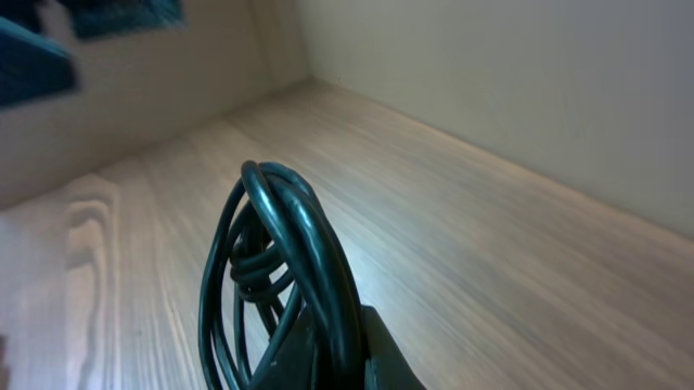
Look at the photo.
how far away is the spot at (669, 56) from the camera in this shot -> Approximately 33.2 cm.
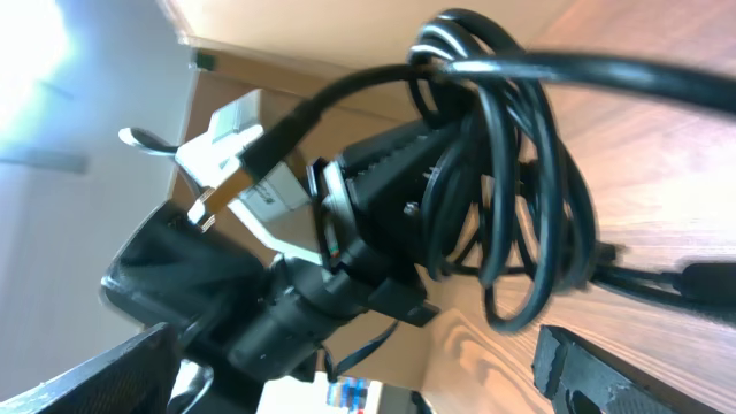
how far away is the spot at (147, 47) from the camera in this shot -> Approximately 237.9 cm.
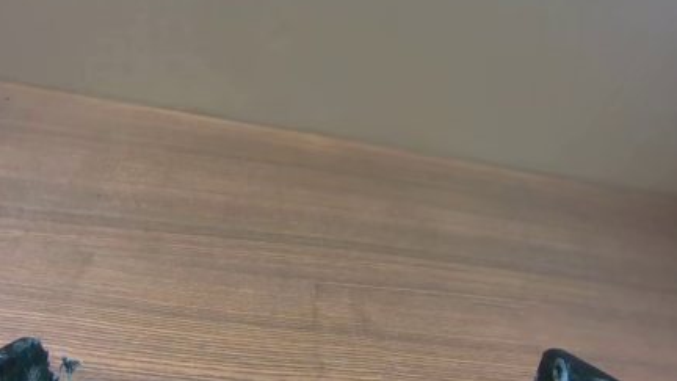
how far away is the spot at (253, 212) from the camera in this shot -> Approximately 44.8 cm.
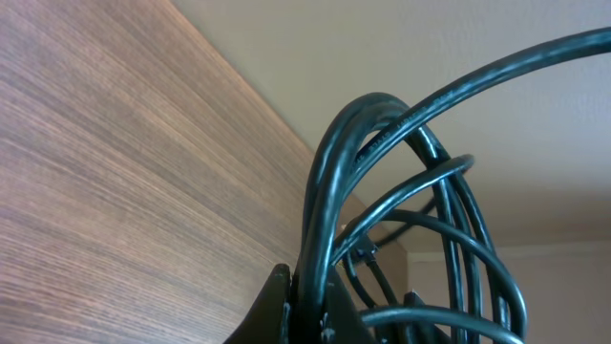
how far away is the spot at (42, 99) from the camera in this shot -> Approximately 28.1 cm.
